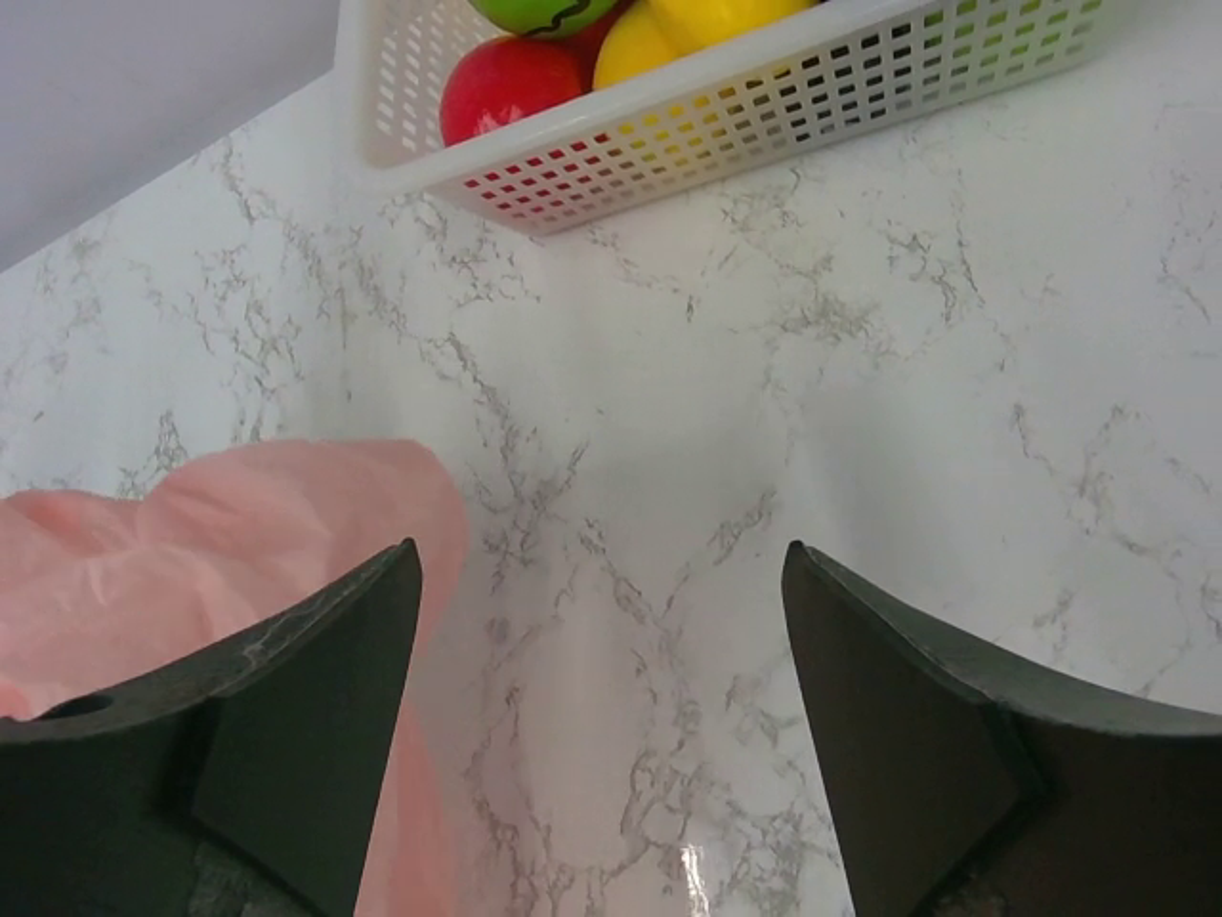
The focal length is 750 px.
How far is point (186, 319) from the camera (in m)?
0.52
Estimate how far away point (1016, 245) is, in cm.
29.6
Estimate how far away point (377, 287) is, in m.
0.44
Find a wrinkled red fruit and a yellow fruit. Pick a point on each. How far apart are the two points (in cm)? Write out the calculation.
Wrinkled red fruit: at (516, 77), depth ≈ 33.0 cm
Yellow fruit: at (634, 46), depth ≈ 31.2 cm
Difference in the image plane ≈ 5.2 cm
Depth difference = 33.0 - 31.2 = 1.8 cm
Straight-line distance = sqrt(difference in the image plane^2 + depth difference^2) = sqrt(5.2^2 + 1.8^2) = 5.5 cm
